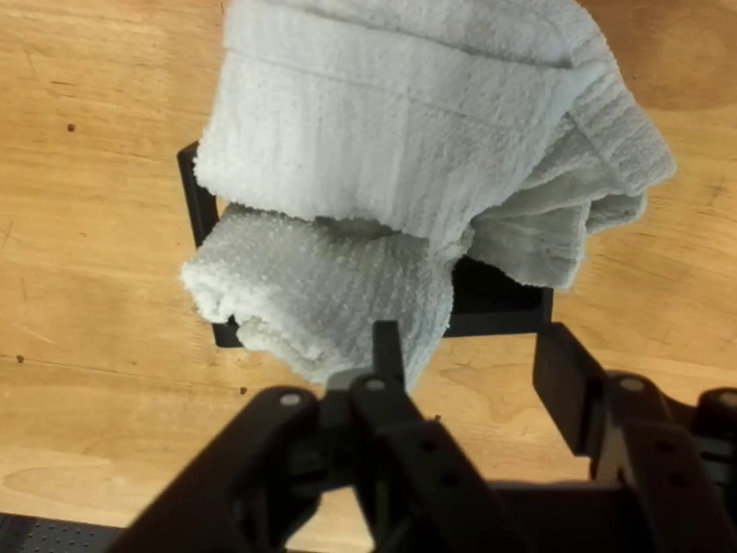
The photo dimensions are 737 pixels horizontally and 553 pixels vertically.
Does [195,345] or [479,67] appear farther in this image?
[195,345]

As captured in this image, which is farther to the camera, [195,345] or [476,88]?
[195,345]

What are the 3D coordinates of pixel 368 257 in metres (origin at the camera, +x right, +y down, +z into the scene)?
(0.000, -0.006, 0.190)

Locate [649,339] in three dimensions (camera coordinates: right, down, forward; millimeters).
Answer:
(189, 43, 377)

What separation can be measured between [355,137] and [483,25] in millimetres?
49

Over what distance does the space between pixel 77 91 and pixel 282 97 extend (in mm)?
203

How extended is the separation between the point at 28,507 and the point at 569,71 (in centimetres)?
49.8

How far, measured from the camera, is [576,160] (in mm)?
177

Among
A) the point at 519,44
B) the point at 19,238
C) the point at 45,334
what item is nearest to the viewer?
the point at 519,44

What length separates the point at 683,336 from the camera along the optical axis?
14.79 inches

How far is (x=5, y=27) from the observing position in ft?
1.000

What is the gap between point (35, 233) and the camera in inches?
13.91

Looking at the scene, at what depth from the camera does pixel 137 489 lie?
1.438 feet

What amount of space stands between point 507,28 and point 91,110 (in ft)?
0.841

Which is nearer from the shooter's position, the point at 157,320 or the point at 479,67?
the point at 479,67

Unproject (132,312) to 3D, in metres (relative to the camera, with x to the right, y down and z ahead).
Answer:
(-0.157, 0.024, 0.375)

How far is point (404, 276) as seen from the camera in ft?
0.622

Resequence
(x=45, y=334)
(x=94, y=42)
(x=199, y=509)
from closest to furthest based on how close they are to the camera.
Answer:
(x=199, y=509)
(x=94, y=42)
(x=45, y=334)

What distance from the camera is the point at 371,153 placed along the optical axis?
0.588ft

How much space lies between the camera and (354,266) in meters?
0.187

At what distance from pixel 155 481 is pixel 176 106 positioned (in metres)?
0.285

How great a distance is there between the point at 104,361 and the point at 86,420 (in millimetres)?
56

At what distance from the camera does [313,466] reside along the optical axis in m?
0.115
